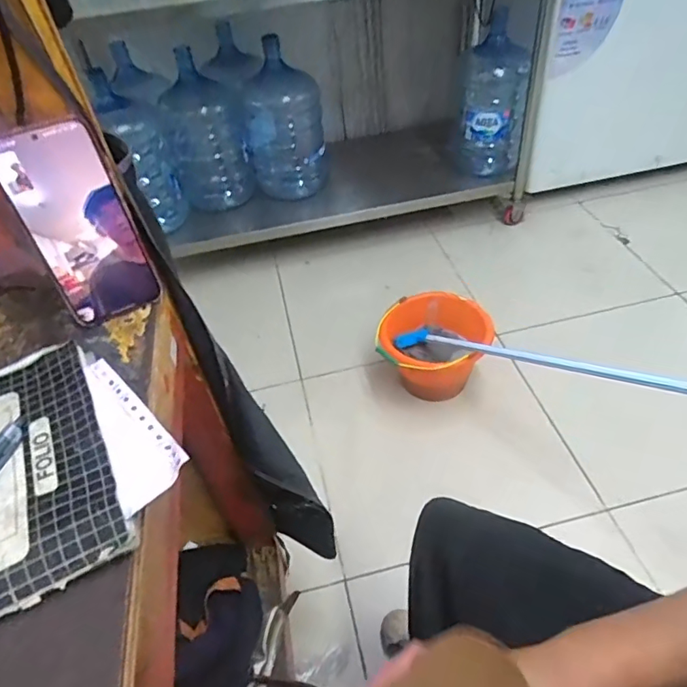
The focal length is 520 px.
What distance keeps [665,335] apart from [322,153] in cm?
123.7

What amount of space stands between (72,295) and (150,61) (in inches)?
60.28

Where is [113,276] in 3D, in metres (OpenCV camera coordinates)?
(-0.203, -0.058, 0.468)

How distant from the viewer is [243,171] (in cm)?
179.0

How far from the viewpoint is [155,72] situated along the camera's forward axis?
1.716 metres

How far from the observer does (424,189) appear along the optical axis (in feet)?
6.245

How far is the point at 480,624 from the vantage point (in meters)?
0.527

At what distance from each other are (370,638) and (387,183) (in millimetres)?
1457

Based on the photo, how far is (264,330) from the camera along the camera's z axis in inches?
62.96

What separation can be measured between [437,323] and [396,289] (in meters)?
0.378

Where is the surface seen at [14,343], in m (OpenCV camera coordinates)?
(-0.294, 0.001, 0.472)

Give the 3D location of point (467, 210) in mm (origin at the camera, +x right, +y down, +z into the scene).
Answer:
(459, -490, 1930)

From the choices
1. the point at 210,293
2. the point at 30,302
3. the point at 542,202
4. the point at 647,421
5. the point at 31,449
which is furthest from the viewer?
the point at 542,202

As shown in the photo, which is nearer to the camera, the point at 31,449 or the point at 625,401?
the point at 31,449

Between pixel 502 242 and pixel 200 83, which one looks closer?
pixel 200 83

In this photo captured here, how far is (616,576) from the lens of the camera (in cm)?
50.3

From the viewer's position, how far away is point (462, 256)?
6.234 feet

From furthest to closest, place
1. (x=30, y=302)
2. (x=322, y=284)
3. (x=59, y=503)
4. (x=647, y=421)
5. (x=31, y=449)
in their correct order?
1. (x=322, y=284)
2. (x=647, y=421)
3. (x=30, y=302)
4. (x=31, y=449)
5. (x=59, y=503)

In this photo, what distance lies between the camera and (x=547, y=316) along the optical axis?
1937 millimetres

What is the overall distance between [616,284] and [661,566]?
1.114 m

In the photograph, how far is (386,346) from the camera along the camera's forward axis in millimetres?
1289

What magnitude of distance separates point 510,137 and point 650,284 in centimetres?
72.3
